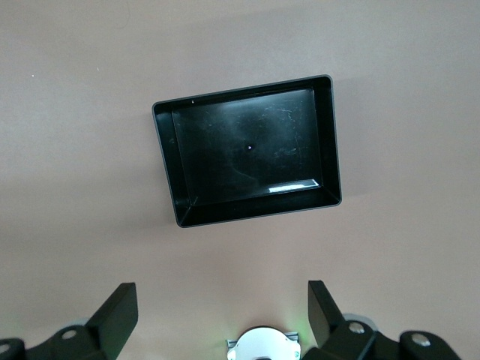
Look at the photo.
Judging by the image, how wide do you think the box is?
Around 13.1 inches.
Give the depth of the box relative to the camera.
Around 21.5 inches.
